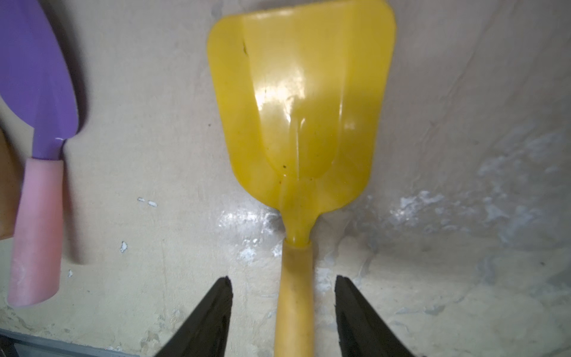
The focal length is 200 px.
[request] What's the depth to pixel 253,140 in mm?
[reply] 108
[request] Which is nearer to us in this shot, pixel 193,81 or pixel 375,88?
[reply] pixel 375,88
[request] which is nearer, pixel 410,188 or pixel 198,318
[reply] pixel 198,318
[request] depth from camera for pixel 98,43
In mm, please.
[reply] 125
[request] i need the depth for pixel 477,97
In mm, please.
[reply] 87
